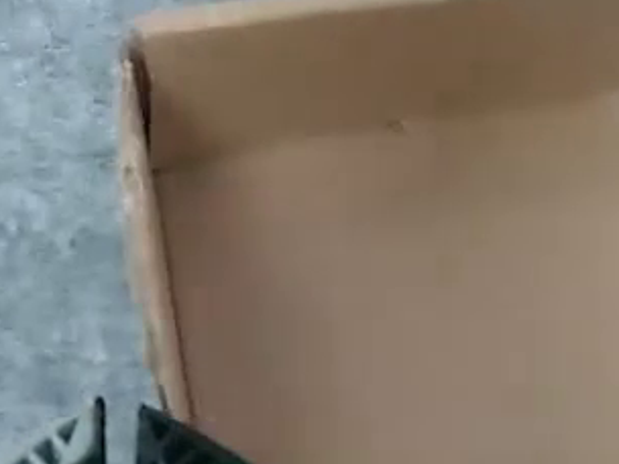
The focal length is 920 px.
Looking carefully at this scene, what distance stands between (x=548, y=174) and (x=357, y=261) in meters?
0.05

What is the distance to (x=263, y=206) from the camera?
20.4 centimetres

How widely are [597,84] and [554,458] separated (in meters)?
0.08

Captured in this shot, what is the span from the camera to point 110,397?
179mm

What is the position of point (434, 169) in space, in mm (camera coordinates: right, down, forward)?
(27, -13, 210)

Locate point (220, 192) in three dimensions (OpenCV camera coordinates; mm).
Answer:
(-20, -9, 204)

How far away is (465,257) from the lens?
206mm

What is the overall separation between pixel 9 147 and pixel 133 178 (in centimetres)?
3.6

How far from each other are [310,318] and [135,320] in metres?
0.04

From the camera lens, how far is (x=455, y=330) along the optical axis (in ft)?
0.66

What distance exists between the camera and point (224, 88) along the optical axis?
18.8 centimetres

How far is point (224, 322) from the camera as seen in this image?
0.644ft

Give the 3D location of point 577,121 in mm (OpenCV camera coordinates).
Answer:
(59, -24, 216)

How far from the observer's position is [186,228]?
0.20 m

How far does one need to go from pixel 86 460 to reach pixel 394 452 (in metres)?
0.09

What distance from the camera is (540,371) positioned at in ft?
0.66

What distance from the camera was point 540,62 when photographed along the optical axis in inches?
7.95

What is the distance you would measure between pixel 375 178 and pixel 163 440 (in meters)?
0.10
